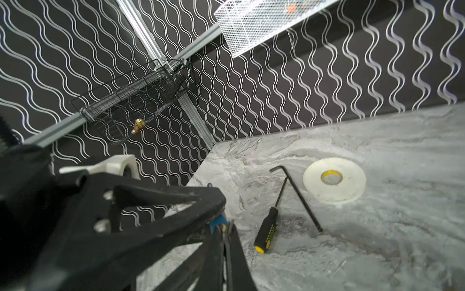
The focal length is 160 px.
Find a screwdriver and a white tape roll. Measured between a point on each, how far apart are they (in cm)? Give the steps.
Screwdriver: pixel (265, 233), depth ≈ 32.6 cm
White tape roll: pixel (335, 178), depth ≈ 36.4 cm
Offset across the image ≈ 19.2 cm
Depth offset = 36.4 − 32.6 = 3.8 cm
Total distance = √(offset across the image² + depth offset²) = √(19.2² + 3.8²) = 19.6 cm
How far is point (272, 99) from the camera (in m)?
0.602
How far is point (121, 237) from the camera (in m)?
0.062
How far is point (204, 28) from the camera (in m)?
0.570
